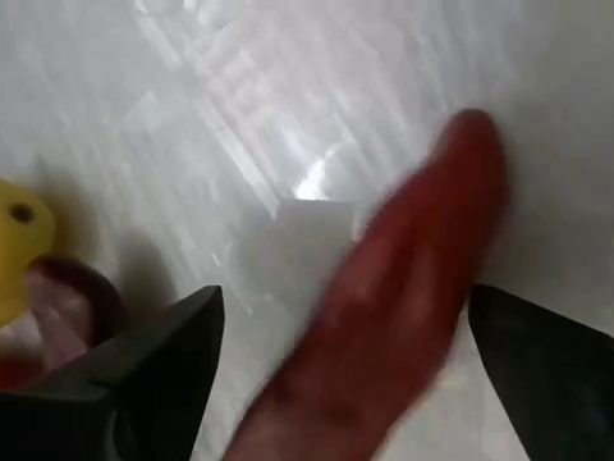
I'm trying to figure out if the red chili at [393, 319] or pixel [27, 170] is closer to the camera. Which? the red chili at [393, 319]
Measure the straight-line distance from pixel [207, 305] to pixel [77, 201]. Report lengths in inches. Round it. 3 inches
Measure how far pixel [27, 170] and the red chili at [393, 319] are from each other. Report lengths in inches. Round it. 6 inches
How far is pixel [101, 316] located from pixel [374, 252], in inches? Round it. 3 inches
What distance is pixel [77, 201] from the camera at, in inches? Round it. 6 inches
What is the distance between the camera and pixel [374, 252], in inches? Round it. 4 inches
